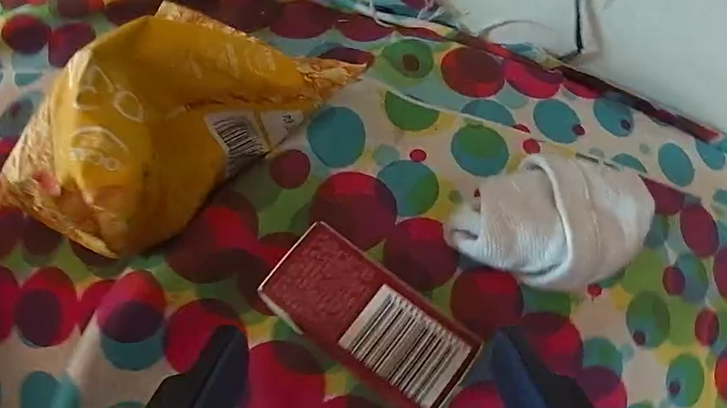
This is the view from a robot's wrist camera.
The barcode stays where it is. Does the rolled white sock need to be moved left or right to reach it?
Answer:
left
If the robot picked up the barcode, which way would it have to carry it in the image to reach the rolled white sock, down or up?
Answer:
up
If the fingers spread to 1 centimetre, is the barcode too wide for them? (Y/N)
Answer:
Y
